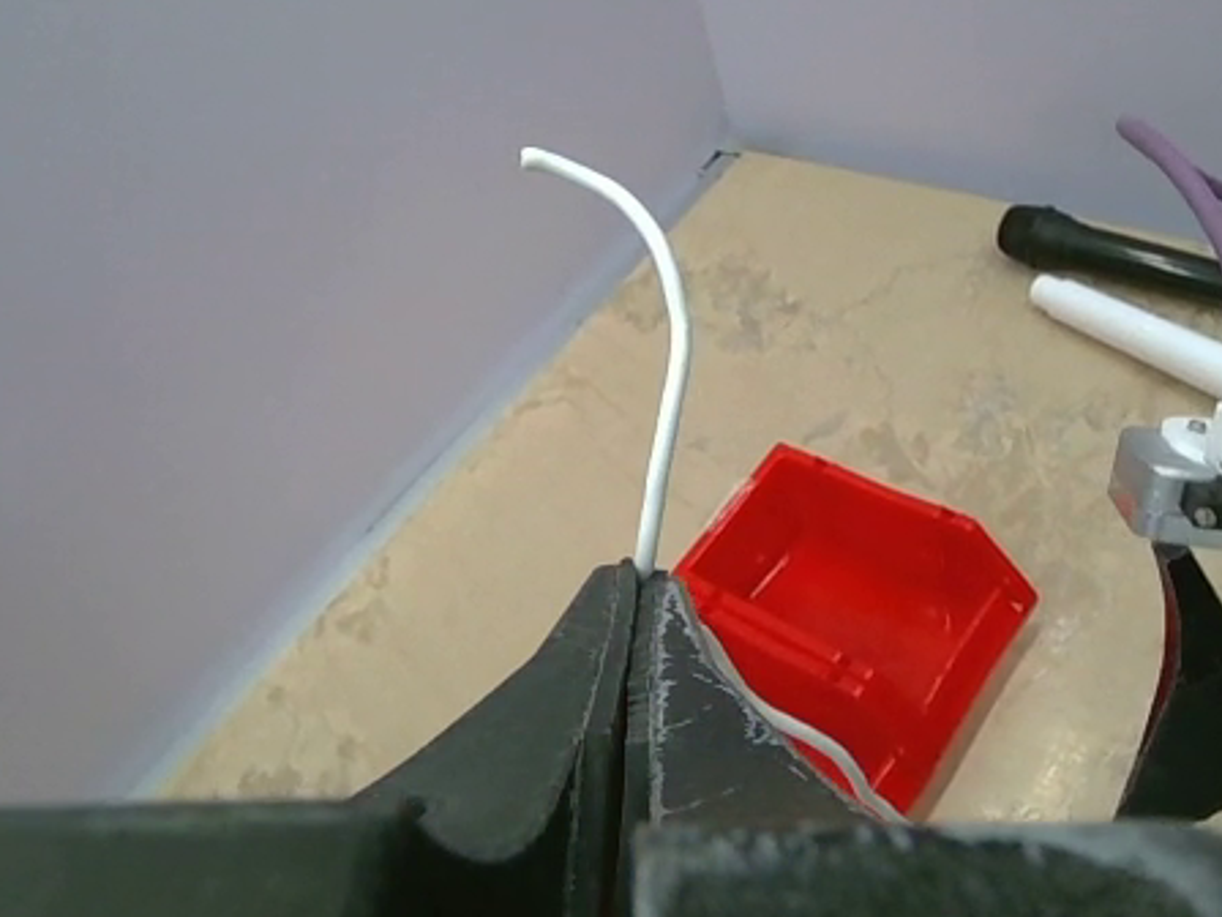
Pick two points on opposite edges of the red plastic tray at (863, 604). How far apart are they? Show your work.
Real size: about 18.3 cm
Edge pixels: (735, 498), (974, 697)
Size in the image = sqrt((974 - 735)^2 + (697 - 498)^2) = 311 px
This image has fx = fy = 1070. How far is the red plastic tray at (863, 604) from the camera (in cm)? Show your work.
Depth = focal length * real size / size in the image = 1070 * 18.3 / 311 = 63.0 cm
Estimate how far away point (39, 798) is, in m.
0.696
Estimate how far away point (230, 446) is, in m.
0.741
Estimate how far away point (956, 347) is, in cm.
81.8
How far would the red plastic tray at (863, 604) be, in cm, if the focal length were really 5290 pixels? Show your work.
Depth = focal length * real size / size in the image = 5290 * 18.3 / 311 = 311.3 cm
